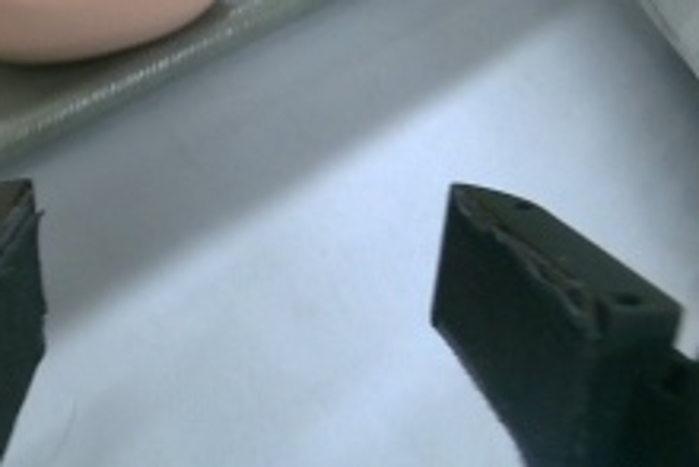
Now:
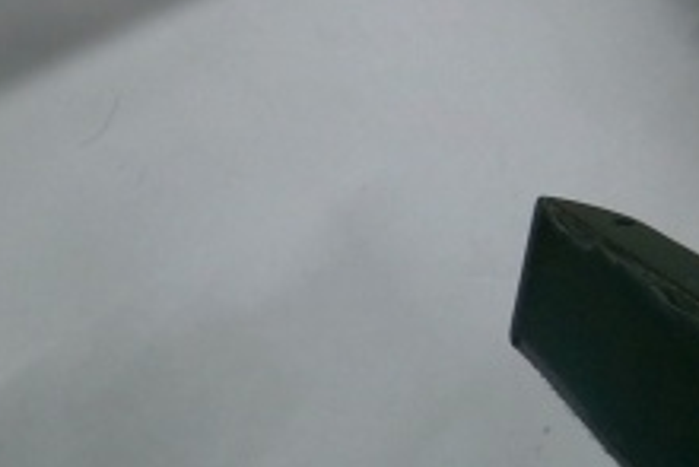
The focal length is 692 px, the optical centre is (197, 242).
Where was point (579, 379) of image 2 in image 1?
on the gripper
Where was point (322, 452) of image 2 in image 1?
out of view
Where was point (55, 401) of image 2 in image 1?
out of view
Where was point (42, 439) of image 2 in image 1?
out of view
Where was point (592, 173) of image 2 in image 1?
out of view
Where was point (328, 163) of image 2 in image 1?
out of view
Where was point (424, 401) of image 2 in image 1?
out of view
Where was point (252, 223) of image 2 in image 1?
out of view
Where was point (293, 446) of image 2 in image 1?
out of view
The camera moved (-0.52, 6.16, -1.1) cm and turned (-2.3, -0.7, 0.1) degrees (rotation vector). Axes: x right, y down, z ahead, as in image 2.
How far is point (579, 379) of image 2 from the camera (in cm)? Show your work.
Same point in image 1: it moves with the camera, so can't triangulate
Estimated depth: about 8.0 cm
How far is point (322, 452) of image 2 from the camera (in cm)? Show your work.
Same point in image 1: out of view, so can't triangulate
Estimated depth: about 12.9 cm
